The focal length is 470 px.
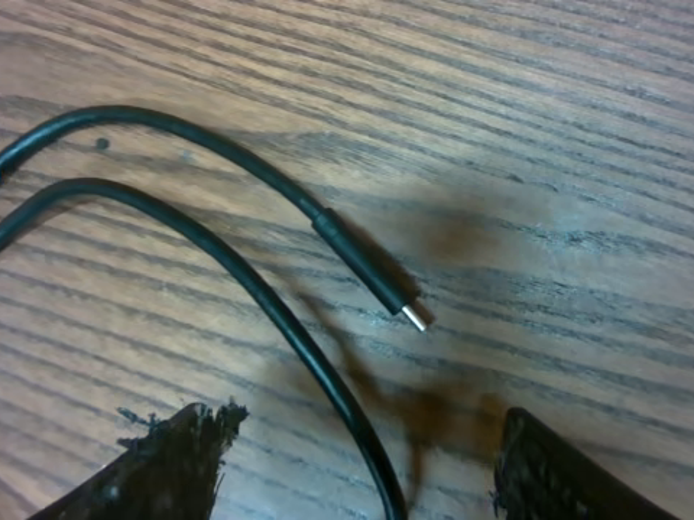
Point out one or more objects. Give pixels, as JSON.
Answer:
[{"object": "cable", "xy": [253, 171]}]

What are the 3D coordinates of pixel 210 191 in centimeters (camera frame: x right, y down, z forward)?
(-3.6, -1.8, 12.7)

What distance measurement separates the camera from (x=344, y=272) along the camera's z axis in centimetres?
11.8

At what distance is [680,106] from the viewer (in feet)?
0.335

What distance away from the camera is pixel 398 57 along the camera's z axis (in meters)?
0.117

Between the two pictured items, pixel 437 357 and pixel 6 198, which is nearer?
pixel 437 357

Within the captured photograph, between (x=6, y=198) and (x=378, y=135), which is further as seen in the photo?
(x=6, y=198)

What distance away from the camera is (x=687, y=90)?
0.334 ft

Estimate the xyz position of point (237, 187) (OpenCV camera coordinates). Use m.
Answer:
(-0.029, -0.019, 0.125)

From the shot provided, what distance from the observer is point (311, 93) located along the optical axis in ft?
0.398

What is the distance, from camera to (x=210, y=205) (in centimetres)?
12.7

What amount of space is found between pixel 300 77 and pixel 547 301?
83 mm

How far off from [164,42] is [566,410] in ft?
0.464

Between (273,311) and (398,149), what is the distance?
50mm

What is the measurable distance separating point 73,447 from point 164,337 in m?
0.042

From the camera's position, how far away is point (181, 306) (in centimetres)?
12.8

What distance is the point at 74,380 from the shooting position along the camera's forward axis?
13.5cm
